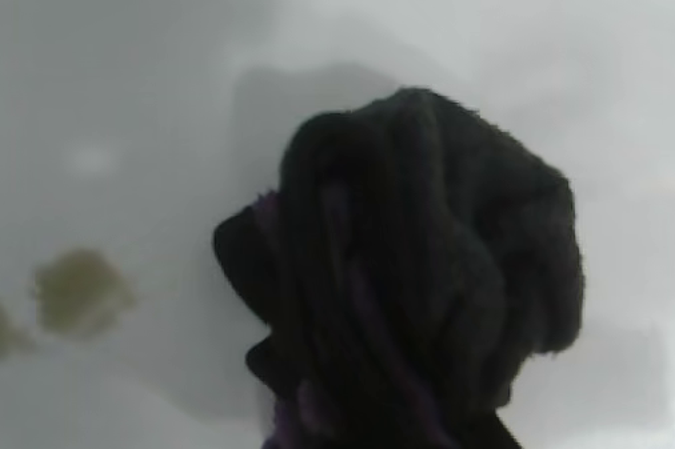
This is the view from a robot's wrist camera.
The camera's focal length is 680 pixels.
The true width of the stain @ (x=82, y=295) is 0.020 metres.
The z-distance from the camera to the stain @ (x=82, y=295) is 0.143 metres.
